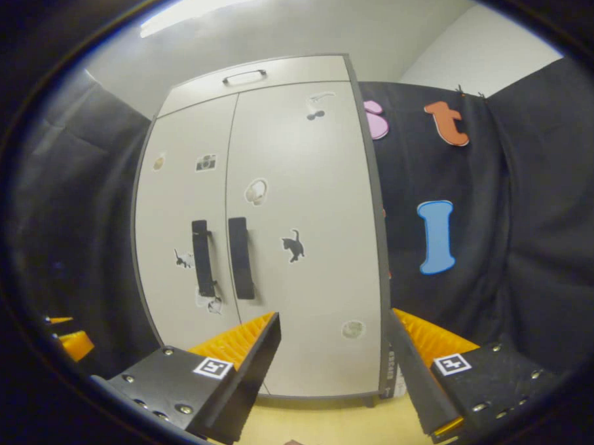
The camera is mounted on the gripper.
distance from camera to the spot at pixel (257, 268) ... 0.350 m
farther item, the spot at pixel (358, 304) vs the spot at pixel (408, 101) ... the spot at pixel (408, 101)
measured distance the spot at pixel (432, 245) to the spot at pixel (358, 304) ... 0.520 m
